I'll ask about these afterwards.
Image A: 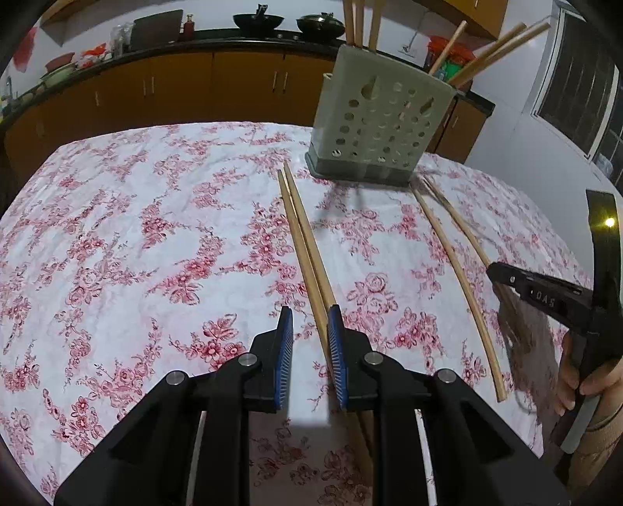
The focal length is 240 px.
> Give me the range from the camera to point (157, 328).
about 0.116m
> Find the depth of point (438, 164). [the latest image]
about 0.384m
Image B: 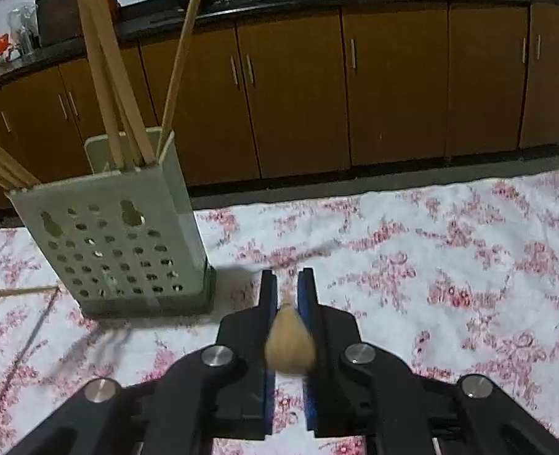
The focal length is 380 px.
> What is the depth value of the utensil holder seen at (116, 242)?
about 0.261m
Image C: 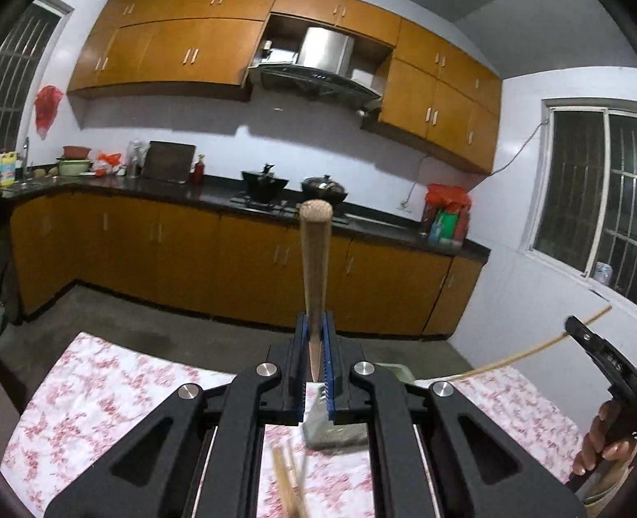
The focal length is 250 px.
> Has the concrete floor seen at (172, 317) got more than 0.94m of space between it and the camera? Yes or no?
yes
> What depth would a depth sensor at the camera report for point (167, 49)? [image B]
about 1.246m
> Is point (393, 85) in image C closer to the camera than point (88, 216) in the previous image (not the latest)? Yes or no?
no
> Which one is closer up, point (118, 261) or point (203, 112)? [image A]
point (118, 261)
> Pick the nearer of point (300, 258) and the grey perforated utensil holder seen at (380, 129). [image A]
point (300, 258)
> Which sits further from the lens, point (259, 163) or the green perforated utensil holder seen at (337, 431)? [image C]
point (259, 163)
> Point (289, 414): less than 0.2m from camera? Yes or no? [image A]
yes
